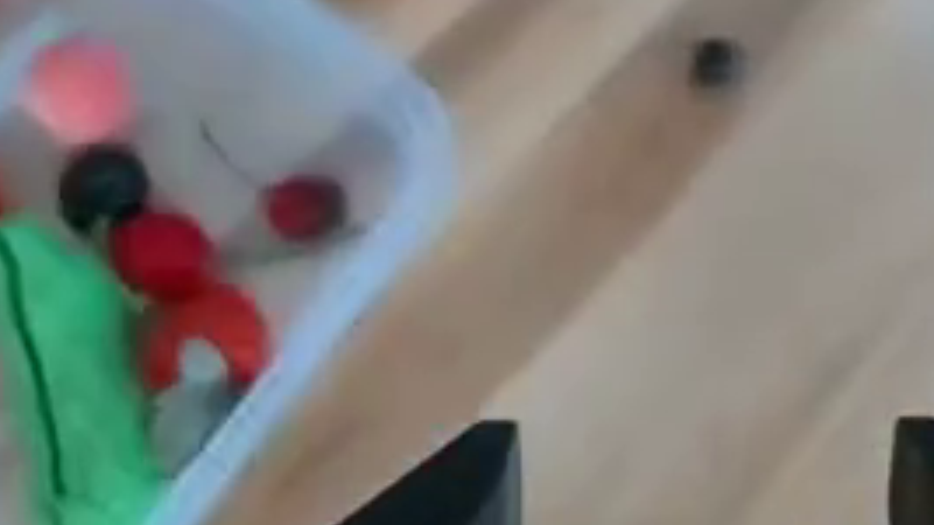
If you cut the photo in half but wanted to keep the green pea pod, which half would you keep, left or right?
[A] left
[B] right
A

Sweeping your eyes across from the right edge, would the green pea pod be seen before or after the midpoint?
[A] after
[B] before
A

